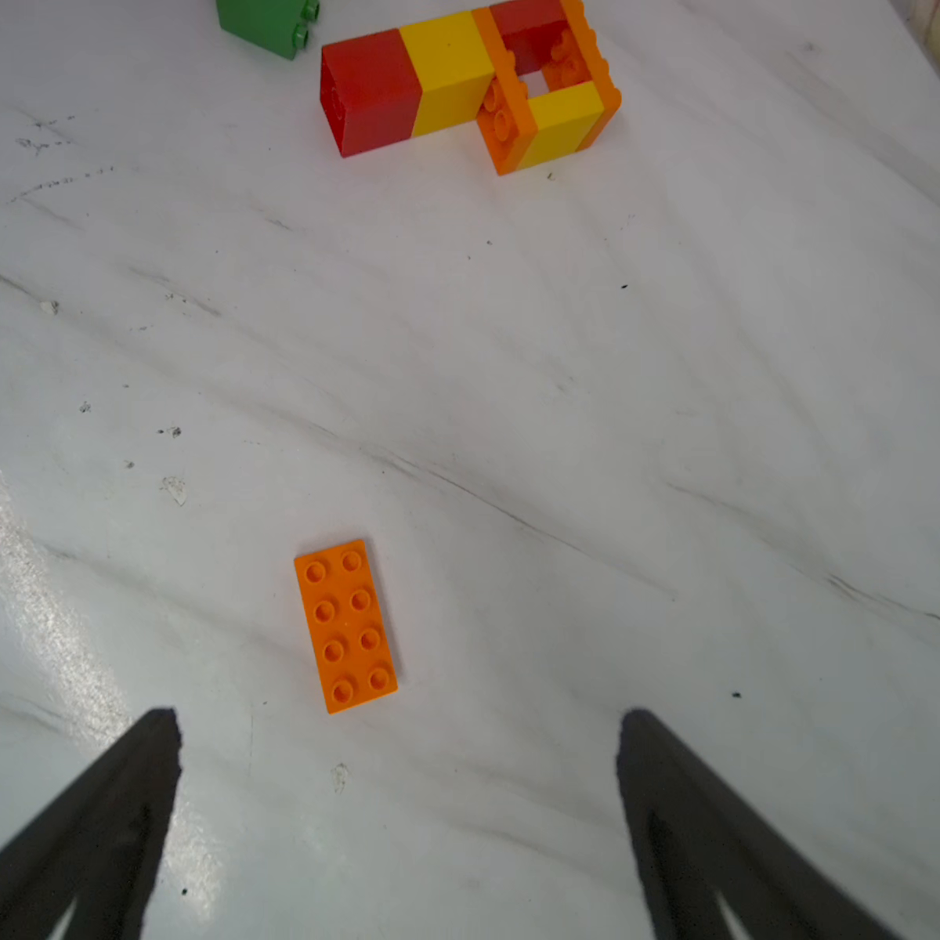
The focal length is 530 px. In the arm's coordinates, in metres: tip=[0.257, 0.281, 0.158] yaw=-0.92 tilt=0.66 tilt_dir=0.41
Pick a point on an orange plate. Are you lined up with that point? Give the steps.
Orange plate: pixel (345, 615)
Where the gripper would land if lowered straight down: (344, 631)
Offset right in the image ≈ 0.001 m
Offset up in the image ≈ 0.007 m
Image right, in the arm's axes = (cos(yaw), sin(yaw)) = (cos(-0.92), sin(-0.92)) = (0.606, -0.796)
Image up, in the arm's axes = (-sin(yaw), cos(yaw)) = (0.796, 0.606)
Move = offset right × image right + offset up × image up = 0.001 × (0.606, -0.796) + 0.007 × (0.796, 0.606) = (0.006, 0.003) m
New position = tip + move = (0.257, 0.281) + (0.006, 0.003) = (0.263, 0.284) m
Distance to move = √(0.006² + 0.003²) = 0.007 m
Lined up (within 0.02 m)? 0.007 < 0.02, so yes
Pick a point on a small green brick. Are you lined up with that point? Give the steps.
Small green brick: pixel (266, 30)
Where the gripper would land if lowered straight down: (344, 631)
Offset right in the image ≈ -0.045 m
Offset up in the image ≈ 0.264 m
Image right, in the arm's axes = (cos(yaw), sin(yaw)) = (cos(-0.92), sin(-0.92)) = (0.606, -0.796)
Image up, in the arm's axes = (-sin(yaw), cos(yaw)) = (0.796, 0.606)
Move = offset right × image right + offset up × image up = -0.045 × (0.606, -0.796) + 0.264 × (0.796, 0.606) = (0.183, 0.196) m
New position = tip + move = (0.257, 0.281) + (0.183, 0.196) = (0.440, 0.477) m
Distance to move = √(0.183² + 0.196²) = 0.268 m
Lined up (within 0.02 m)? 0.268 ≥ 0.02, so no
